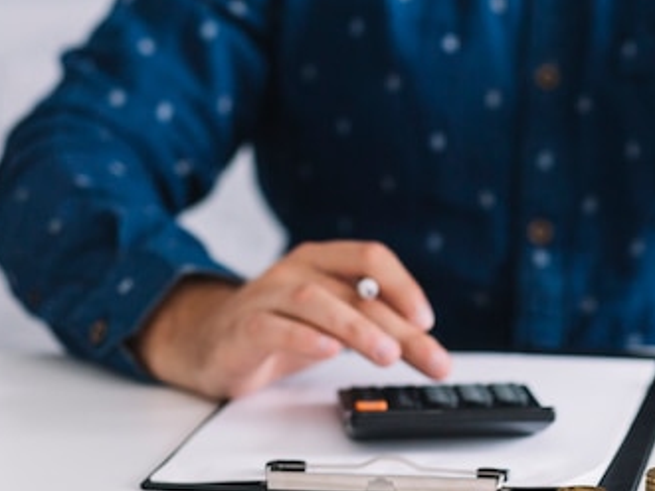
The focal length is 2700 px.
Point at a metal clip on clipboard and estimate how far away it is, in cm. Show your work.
Location: (380, 480)
Endpoints: (264, 476), (503, 484)
Size in the image = sqrt((503 - 264)^2 + (484 - 476)^2) = 239 px
Physical size ≈ 10.9 cm
Distance = focal length * physical size / size in the image = 2700 * 10.9 / 239 = 123.1 cm
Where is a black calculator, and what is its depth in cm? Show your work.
Location: (442, 410)
Endpoints: (341, 410), (555, 410)
Size in the image = 555 - 341 = 214 px
Physical size ≈ 10.3 cm
Distance = focal length * physical size / size in the image = 2700 * 10.3 / 214 = 130.0 cm
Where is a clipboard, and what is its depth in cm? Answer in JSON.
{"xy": [434, 468], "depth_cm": 125.2}
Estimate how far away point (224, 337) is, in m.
1.403
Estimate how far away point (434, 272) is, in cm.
179.5
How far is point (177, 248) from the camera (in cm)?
153.8
